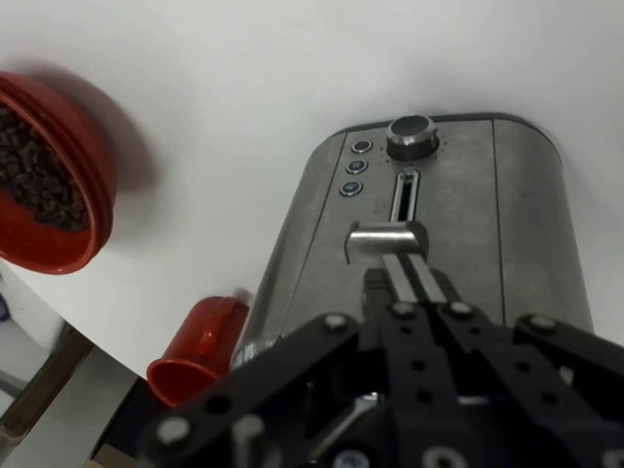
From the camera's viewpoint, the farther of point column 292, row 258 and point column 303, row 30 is point column 303, row 30.
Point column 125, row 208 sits 41 cm from the camera.
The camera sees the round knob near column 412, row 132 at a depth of 25 cm.
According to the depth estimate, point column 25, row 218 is 39 cm from the camera.
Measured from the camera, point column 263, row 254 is 40 cm away.
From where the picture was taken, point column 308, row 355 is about 11 cm away.
